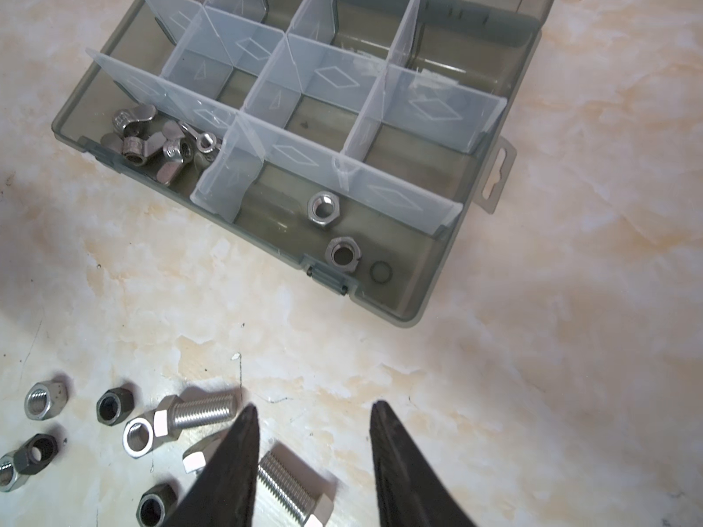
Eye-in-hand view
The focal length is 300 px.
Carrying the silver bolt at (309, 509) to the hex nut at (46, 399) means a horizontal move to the left in the frame.
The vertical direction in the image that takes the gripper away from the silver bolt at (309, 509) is up.
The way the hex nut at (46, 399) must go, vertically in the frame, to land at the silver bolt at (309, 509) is down.
